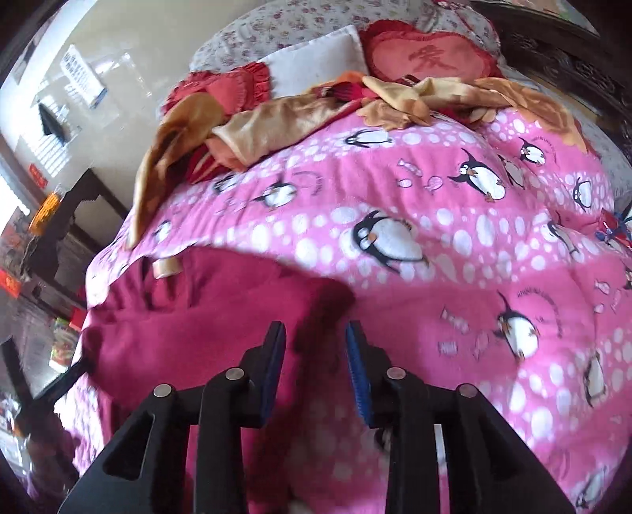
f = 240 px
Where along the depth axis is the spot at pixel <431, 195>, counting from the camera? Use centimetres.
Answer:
18.0 cm.
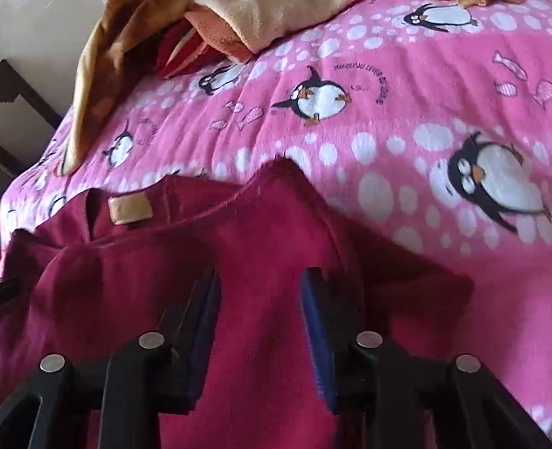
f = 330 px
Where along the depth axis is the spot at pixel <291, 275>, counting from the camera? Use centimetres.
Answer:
14.7 cm.
